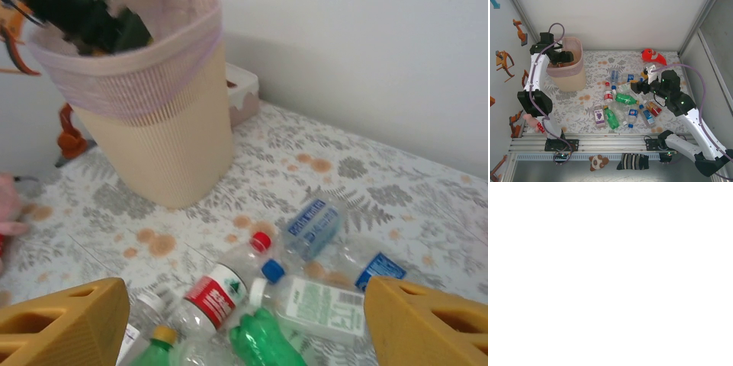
the green bottle at pixel <263, 338> lateral side relative to the gripper:
Right
gripper approach distance the green bottle at pixel <263, 338>:
16.4 centimetres
the red-labelled bottle at pixel <221, 290> approach depth from the gripper tips:
21.3 centimetres
the red-labelled bottle at pixel <221, 290> lateral offset from the fingertips:
Left 2.9 centimetres
